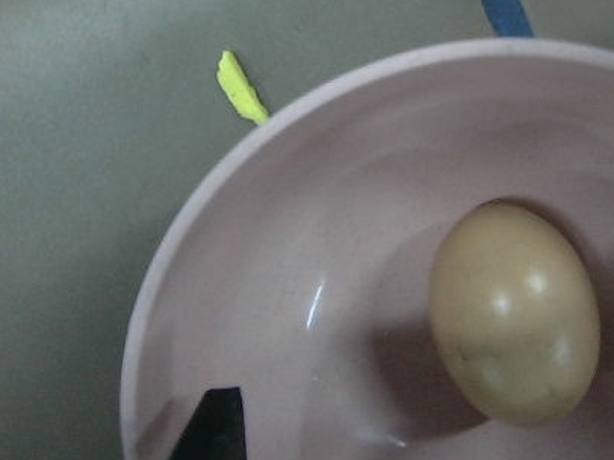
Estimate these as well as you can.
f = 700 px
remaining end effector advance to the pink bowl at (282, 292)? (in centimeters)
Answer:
Close to 3.1 cm.
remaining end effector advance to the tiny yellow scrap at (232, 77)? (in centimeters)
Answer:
Close to 4.2 cm.
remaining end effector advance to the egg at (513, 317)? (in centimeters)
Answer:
Close to 1.4 cm.
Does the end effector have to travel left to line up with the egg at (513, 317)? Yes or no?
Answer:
no
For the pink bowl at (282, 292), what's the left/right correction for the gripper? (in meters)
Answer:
Should be 0.044 m to the left.
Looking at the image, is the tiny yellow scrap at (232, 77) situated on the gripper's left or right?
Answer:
From what I can see, left.
